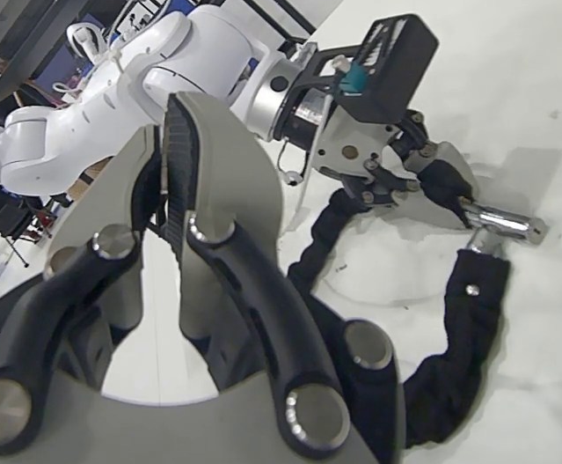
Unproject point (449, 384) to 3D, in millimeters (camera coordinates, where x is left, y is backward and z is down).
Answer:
(-97, -299, 88)

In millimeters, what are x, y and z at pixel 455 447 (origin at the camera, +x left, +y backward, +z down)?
(-97, -292, 121)

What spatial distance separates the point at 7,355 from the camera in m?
0.062

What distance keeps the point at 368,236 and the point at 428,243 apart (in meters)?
0.060

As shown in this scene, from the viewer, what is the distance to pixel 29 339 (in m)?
0.065

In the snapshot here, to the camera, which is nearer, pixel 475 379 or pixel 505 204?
pixel 475 379

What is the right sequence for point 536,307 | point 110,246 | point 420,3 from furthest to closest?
point 420,3 → point 536,307 → point 110,246

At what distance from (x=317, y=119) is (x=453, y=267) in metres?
0.143

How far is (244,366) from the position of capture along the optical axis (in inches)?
3.31

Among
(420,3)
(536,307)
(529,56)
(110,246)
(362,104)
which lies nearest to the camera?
(110,246)

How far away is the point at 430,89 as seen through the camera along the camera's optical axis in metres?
0.473

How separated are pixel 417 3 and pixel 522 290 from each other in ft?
1.472

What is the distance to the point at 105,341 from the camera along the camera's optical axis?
8.8cm

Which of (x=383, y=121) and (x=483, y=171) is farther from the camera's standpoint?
(x=483, y=171)

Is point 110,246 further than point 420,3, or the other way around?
point 420,3

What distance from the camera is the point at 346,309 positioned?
398mm

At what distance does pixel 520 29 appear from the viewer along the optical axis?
425 millimetres

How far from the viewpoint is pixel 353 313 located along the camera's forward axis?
39.0 centimetres

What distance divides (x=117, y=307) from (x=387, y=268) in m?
0.330

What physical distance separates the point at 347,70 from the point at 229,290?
230 millimetres

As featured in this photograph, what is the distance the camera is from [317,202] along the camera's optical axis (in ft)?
1.651

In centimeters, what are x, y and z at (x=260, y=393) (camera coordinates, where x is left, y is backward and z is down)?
(0.4, -7.0, 2.4)
